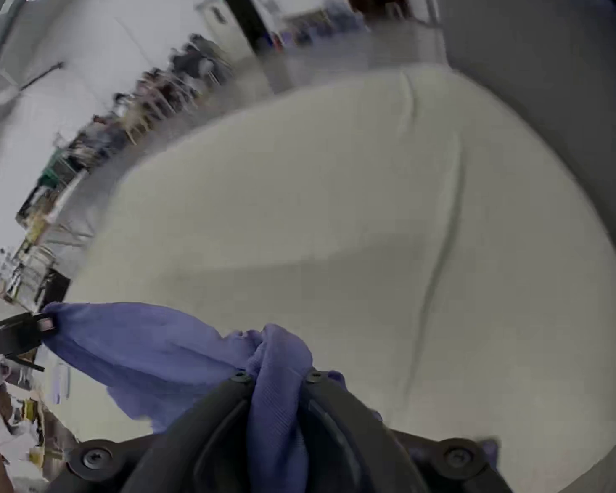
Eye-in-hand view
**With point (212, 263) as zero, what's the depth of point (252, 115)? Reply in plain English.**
By about 18.7 in.

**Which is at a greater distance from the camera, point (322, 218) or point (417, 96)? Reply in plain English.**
Point (417, 96) is deeper.

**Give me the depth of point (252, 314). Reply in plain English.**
I'd estimate 17.5 in.

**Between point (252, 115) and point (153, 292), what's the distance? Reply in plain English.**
roughly 35.9 in

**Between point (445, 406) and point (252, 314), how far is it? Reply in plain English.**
Looks like 15.0 in.

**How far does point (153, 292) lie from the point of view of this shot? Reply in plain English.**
Close to 22.0 in.

